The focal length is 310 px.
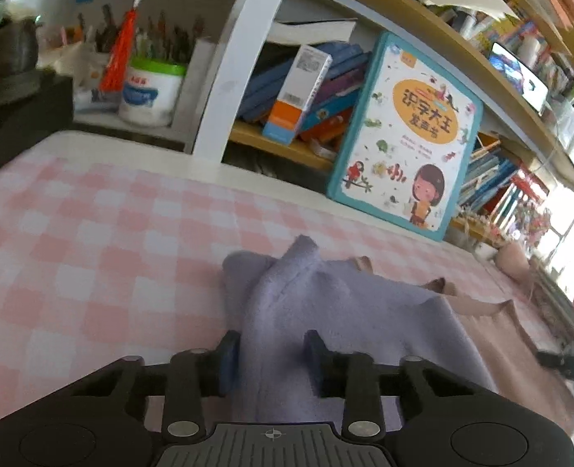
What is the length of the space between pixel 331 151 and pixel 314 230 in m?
0.174

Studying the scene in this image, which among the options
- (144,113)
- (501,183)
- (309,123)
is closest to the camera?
(144,113)

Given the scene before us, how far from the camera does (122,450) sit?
44mm

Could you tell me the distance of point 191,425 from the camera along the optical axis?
0.056m

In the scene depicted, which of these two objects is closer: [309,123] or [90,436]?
[90,436]

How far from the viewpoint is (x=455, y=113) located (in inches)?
17.59

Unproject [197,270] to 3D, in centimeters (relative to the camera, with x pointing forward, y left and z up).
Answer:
(20.4, 6.1, -2.5)

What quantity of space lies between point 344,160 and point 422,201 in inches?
6.20

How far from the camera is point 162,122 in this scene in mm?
405

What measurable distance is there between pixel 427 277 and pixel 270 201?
0.701 ft

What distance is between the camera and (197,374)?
0.261 ft

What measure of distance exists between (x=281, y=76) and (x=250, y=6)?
0.460 feet

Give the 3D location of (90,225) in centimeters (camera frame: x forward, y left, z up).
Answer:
(19.4, 14.4, 0.9)

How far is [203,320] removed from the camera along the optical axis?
170 millimetres

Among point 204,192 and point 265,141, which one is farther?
point 265,141

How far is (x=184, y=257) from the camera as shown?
210mm

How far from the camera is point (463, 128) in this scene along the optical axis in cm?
45.9

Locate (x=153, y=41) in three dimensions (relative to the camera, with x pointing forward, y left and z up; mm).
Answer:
(427, 225, 341)

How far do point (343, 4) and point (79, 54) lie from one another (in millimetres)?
430

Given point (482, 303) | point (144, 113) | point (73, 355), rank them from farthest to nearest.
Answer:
1. point (144, 113)
2. point (482, 303)
3. point (73, 355)

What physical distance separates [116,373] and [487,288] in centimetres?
53.0

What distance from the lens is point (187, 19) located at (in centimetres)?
47.5

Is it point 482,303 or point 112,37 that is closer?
point 482,303
